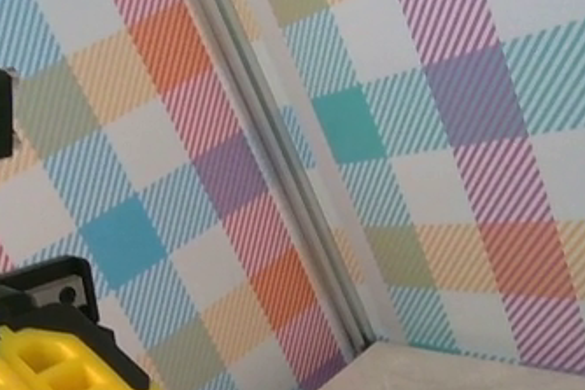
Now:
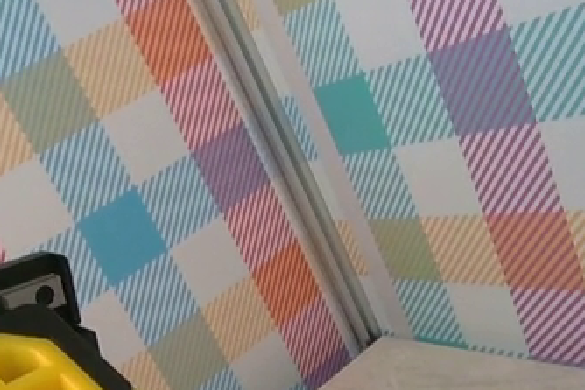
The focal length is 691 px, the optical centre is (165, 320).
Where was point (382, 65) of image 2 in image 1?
[379, 77]
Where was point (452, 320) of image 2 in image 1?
[446, 327]
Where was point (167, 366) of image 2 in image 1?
[166, 369]
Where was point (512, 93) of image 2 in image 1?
[504, 107]
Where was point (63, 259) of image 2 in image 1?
[85, 262]
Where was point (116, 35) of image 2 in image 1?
[119, 45]
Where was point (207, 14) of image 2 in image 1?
[208, 25]
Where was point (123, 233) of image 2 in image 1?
[124, 238]
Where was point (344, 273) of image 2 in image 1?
[339, 280]
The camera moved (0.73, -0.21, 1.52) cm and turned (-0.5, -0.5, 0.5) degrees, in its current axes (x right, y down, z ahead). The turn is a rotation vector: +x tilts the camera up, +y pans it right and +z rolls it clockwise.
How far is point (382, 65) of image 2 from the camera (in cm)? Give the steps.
Match in image 1: (379, 77)
Lens distortion: small
With the camera's turn undone = (379, 77) rotated by (0.5, 0.5, -0.5) degrees = (384, 68)
Parallax in y = 68 - 65 = 3 px, too small to triangulate
Depth by eye ≈ 70.4 cm
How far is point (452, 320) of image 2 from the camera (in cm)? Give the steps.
Match in image 1: (446, 327)
Lens distortion: small
With the camera's turn undone = (446, 327) rotated by (0.5, 0.5, -0.5) degrees = (453, 318)
Parallax in y = 318 - 320 = -2 px, too small to triangulate
Depth by eye ≈ 83.8 cm
